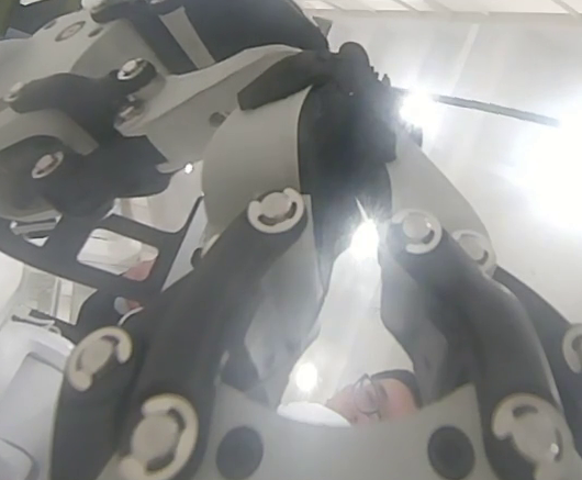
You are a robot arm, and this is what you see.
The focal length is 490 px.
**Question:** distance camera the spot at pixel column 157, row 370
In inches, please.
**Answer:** around 3.1in

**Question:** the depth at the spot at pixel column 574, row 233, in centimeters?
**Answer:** around 319.2cm

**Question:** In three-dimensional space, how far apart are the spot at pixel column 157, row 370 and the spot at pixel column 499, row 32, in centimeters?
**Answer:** around 478.4cm

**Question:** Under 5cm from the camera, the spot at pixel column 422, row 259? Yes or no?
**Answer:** no

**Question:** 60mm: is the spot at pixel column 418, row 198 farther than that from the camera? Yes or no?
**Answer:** yes

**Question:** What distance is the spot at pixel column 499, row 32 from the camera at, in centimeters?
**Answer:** around 400.0cm

